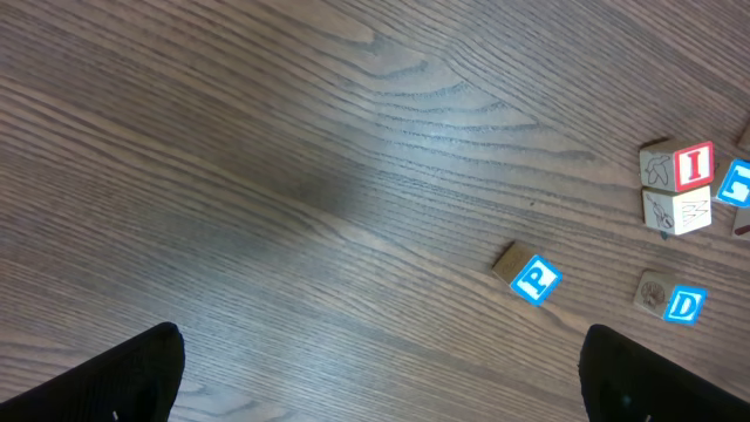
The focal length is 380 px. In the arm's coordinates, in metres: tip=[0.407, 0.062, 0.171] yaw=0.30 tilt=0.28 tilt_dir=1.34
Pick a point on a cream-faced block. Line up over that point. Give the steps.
Cream-faced block: pixel (675, 211)
Going straight down, the gripper lands at: (338, 205)
Error right in the image: about 0.242 m
Error up in the image: about -0.003 m
Image right, in the arm's axes = (cos(yaw), sin(yaw)) = (cos(0.30), sin(0.30)) = (0.955, 0.296)
Image up, in the arm's axes = (-sin(yaw), cos(yaw)) = (-0.296, 0.955)
Move = error right * image right + error up * image up = 0.242 * (0.955, 0.296) + (-0.003) * (-0.296, 0.955) = (0.232, 0.069) m
New position = tip + move = (0.407, 0.062) + (0.232, 0.069) = (0.639, 0.131) m
Length of the move = sqrt(0.232^2 + 0.069^2) = 0.242 m
Lined up before moving (within 0.02 m)? 0.242 >= 0.02, so no
